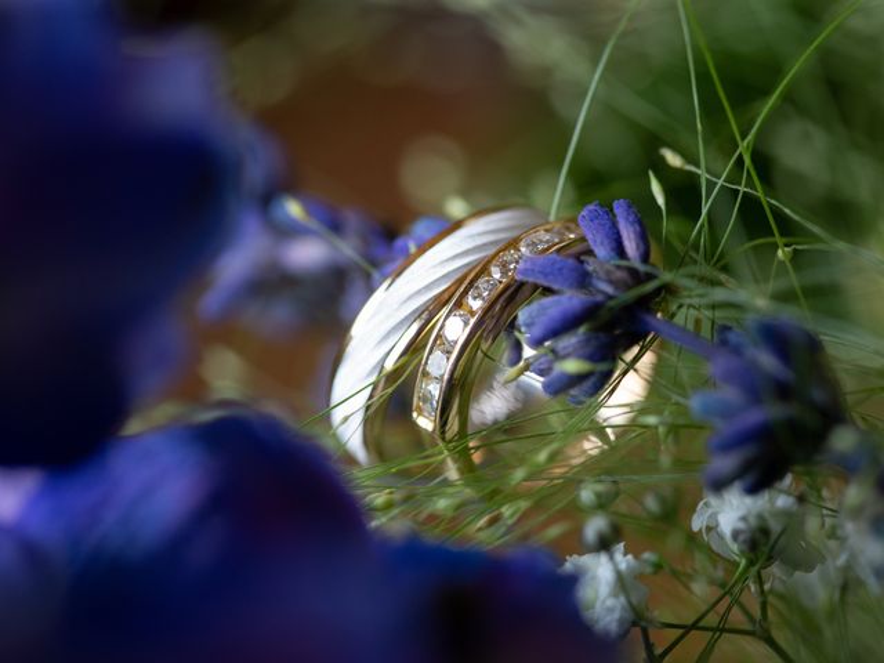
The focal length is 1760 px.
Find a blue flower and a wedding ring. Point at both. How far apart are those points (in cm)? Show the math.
Blue flower: pixel (587, 303), depth ≈ 9.4 cm
Wedding ring: pixel (408, 321), depth ≈ 11.6 cm
Gap across the image ≈ 1.0 cm
Depth gap = 11.6 - 9.4 = 2.2 cm
Distance = √(gap across the image² + depth gap²) = √(1.0² + 2.2²) = 2.4 cm
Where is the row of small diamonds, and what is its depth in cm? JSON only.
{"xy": [475, 307], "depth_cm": 11.0}
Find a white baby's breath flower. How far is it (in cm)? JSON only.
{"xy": [757, 525], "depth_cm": 9.5}
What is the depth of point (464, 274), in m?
0.113
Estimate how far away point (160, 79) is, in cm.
7.9
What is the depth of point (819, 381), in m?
0.086
